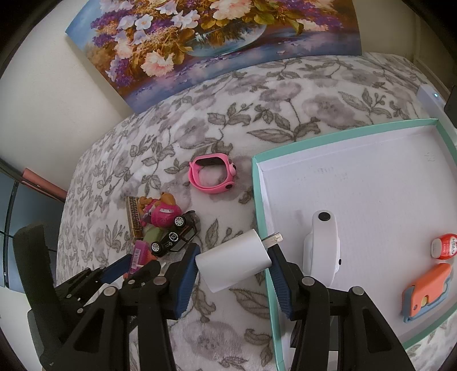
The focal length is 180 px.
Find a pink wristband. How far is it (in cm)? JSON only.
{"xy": [213, 177], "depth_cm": 22.0}
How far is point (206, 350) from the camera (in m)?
0.149
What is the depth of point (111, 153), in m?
0.395
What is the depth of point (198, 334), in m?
0.160
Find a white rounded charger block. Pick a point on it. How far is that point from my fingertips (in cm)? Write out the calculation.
Where the fingertips would meet: pixel (233, 249), depth ≈ 12.9 cm
White rounded charger block: pixel (233, 261), depth ≈ 9.7 cm
Ahead = object depth − fingertip depth = 9.7 − 12.9 = -3.2 cm
Right of the fingertips ≈ 0.0 cm
Down from the fingertips ≈ -0.2 cm
Distance = √(ahead² + right² + down²) = √((-3.2)² + 0.0² + (-0.2)²) = 3.2 cm
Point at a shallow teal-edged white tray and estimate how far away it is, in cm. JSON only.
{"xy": [258, 200], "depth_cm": 15.8}
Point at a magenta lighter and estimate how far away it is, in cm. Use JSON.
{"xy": [137, 255], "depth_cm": 19.1}
